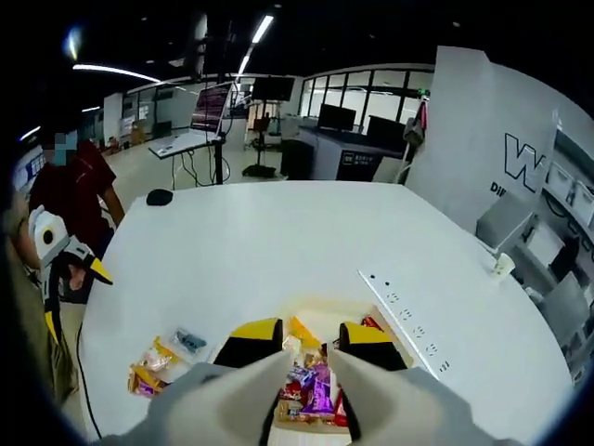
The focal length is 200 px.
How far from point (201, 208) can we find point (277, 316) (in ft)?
1.193

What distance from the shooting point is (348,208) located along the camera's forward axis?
23.25 inches

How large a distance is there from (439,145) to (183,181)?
11.102 feet

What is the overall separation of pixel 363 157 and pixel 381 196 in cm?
152.7

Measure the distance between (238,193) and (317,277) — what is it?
1.216ft

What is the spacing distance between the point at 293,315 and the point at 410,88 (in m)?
3.946

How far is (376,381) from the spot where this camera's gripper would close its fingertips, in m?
0.076

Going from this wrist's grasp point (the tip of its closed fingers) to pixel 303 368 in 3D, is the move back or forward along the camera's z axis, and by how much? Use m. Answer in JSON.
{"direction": "forward", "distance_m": 0.065}

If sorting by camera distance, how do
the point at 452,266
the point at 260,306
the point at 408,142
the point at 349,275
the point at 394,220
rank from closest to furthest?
the point at 260,306
the point at 349,275
the point at 452,266
the point at 394,220
the point at 408,142

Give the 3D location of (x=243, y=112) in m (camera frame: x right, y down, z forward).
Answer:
(-1.428, -2.640, 3.609)

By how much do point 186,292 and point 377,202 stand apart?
0.644m

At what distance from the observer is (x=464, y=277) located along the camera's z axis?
396 millimetres

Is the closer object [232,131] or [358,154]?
[358,154]

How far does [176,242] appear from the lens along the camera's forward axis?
1.158 feet

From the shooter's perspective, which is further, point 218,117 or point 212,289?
point 218,117

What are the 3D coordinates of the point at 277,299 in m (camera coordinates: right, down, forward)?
(-0.049, 0.107, 0.295)

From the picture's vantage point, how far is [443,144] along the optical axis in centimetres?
177.8

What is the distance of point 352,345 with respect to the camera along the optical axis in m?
0.081

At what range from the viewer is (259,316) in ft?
0.869

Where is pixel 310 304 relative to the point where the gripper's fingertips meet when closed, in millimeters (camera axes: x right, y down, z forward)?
(-8, 50, 144)

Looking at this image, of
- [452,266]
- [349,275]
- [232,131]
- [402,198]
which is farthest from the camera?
[232,131]

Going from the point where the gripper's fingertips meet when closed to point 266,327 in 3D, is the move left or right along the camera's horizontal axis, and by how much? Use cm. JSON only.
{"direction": "left", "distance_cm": 3.2}

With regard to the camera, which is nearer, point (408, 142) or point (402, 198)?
point (402, 198)

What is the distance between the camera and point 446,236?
22.28 inches

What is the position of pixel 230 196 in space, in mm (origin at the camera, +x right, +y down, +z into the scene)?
(-228, -104, 542)

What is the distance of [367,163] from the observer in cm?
211.4

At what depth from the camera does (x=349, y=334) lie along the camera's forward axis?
3.59 inches
